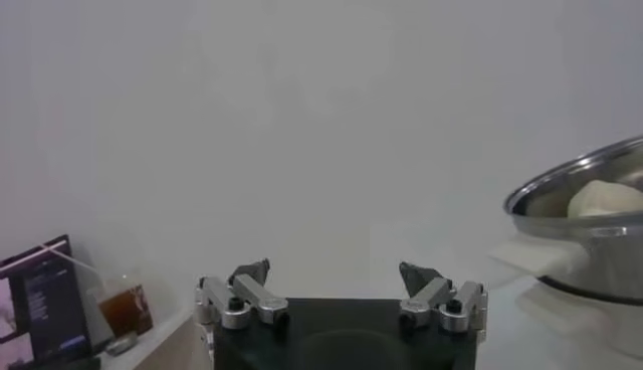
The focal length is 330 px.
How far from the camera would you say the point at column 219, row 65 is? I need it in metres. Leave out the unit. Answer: 0.673
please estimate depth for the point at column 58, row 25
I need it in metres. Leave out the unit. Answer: 0.690
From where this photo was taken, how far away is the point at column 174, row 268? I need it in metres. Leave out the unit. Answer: 0.700
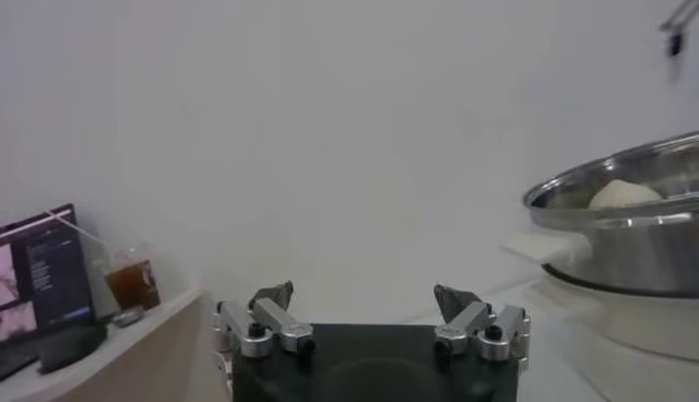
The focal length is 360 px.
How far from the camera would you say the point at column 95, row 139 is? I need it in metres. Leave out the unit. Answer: 0.718
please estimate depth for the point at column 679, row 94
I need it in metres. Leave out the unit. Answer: 0.633
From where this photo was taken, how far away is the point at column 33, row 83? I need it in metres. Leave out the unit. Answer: 0.712
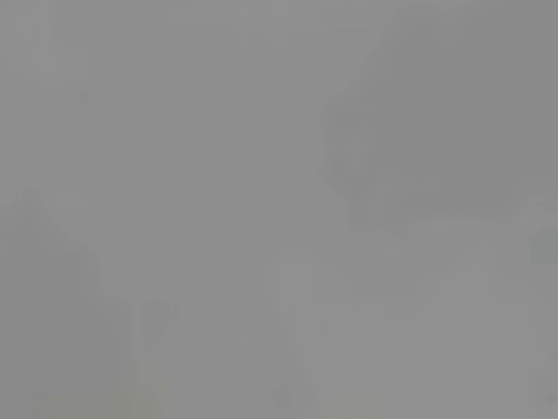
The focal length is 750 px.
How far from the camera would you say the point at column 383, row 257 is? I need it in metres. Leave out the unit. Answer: 0.676
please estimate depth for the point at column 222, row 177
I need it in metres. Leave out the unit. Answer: 0.675
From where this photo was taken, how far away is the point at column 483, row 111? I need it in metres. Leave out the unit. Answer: 0.674
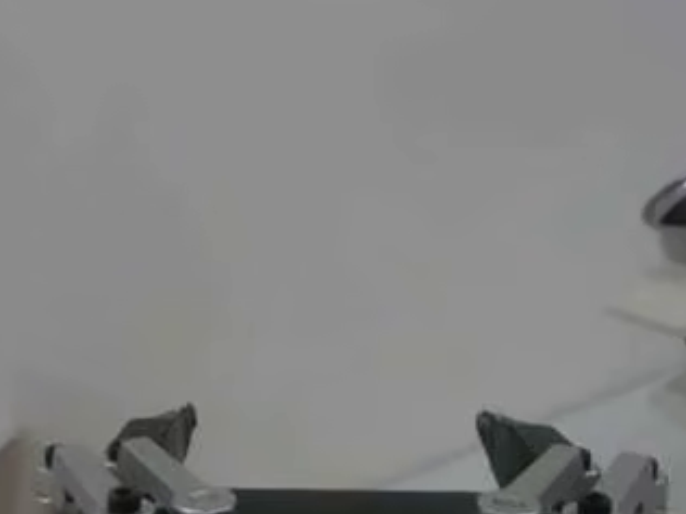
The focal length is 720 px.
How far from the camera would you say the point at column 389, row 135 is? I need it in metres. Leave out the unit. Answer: 0.686
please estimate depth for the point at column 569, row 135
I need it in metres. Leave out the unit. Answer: 0.685
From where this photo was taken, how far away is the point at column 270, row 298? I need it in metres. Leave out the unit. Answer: 0.710
